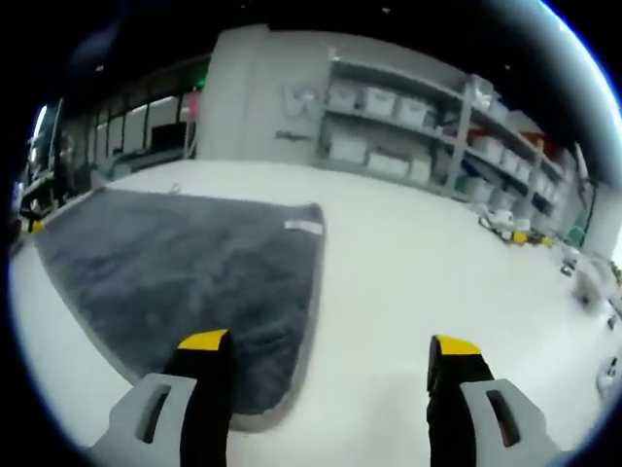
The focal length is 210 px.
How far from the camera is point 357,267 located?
0.229 metres

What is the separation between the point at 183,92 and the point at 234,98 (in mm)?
1621

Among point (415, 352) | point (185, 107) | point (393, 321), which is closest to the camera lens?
point (415, 352)

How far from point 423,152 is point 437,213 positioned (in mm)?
2296

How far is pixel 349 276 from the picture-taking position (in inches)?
8.23

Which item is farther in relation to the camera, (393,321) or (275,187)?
(275,187)

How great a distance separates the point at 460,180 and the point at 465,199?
44.6cm

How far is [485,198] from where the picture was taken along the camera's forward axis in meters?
2.023

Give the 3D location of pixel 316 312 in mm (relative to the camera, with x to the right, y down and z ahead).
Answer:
(-6, 56, 158)

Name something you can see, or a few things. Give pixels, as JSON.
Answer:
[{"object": "small white label", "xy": [303, 228]}]

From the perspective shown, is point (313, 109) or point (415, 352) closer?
point (415, 352)

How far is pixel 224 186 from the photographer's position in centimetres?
45.6

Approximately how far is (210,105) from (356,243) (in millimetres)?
2822

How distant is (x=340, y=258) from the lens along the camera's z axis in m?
0.240

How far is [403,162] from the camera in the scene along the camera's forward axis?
2.094 metres

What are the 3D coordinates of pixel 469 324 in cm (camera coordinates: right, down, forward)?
(14.7, 8.2, 15.7)

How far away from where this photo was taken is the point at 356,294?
18.6 cm

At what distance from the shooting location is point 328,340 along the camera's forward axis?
0.136 m
